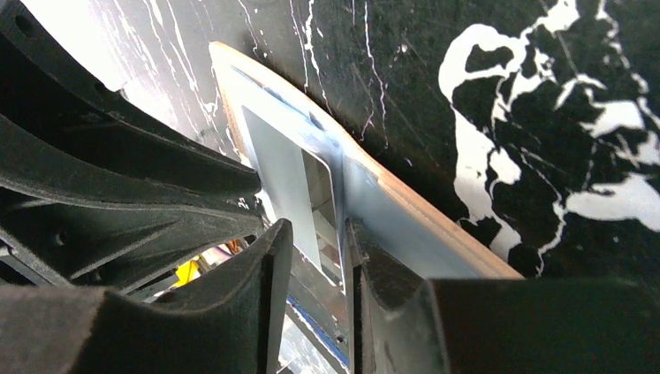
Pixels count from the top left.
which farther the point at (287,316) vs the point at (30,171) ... The point at (287,316)
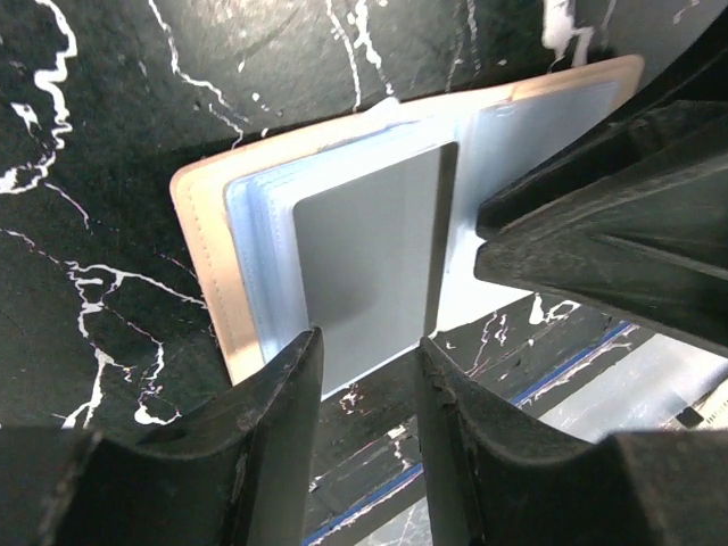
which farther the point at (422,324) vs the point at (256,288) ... The point at (422,324)
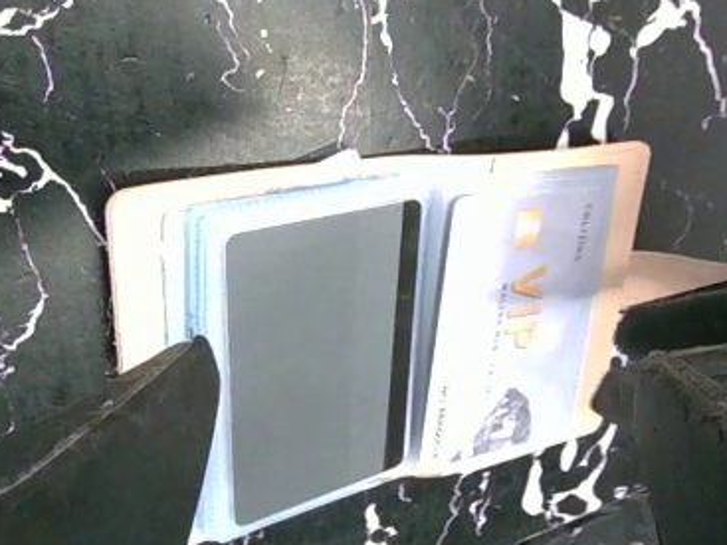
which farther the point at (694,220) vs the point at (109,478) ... The point at (694,220)
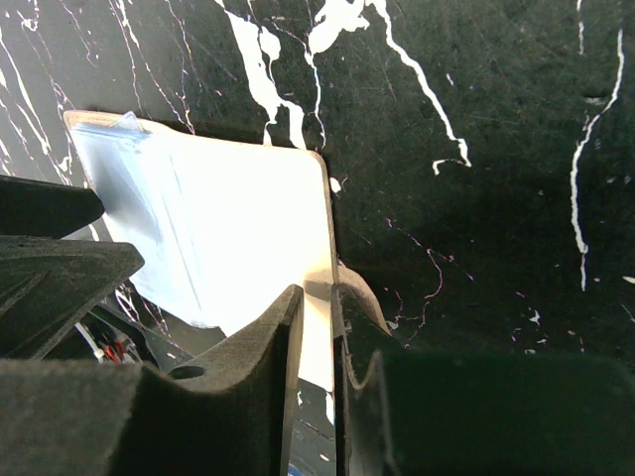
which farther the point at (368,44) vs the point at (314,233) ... The point at (314,233)
